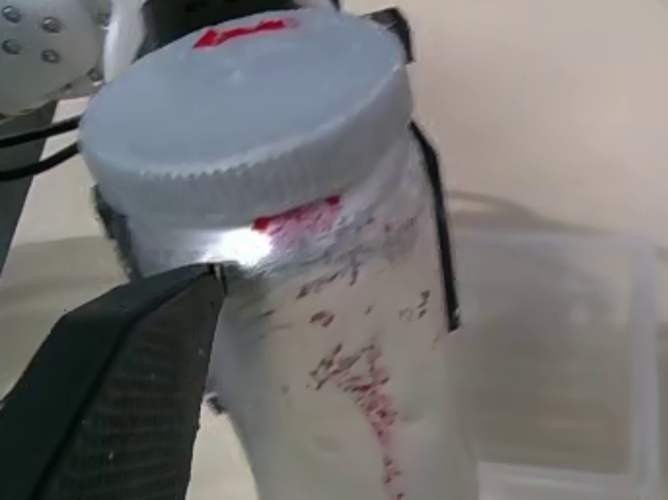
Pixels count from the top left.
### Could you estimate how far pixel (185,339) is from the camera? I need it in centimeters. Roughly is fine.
9 centimeters

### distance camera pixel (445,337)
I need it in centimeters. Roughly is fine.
13 centimeters

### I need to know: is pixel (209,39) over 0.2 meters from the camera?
nope

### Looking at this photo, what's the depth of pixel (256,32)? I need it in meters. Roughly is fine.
0.13 meters

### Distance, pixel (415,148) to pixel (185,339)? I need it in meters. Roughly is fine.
0.05 meters

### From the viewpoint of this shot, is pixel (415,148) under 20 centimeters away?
yep

